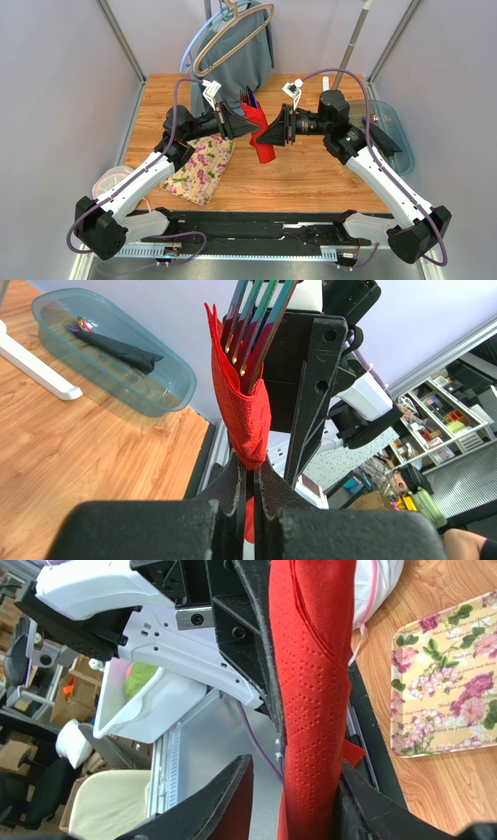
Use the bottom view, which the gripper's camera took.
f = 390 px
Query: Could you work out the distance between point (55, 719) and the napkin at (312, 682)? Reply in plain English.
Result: Taking depth into account, point (55, 719) and the napkin at (312, 682) are 470 centimetres apart.
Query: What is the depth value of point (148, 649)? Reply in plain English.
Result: Point (148, 649) lies at roughly 51 centimetres from the camera.
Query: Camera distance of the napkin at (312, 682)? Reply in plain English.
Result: The napkin at (312, 682) appears at a camera distance of 9 centimetres.
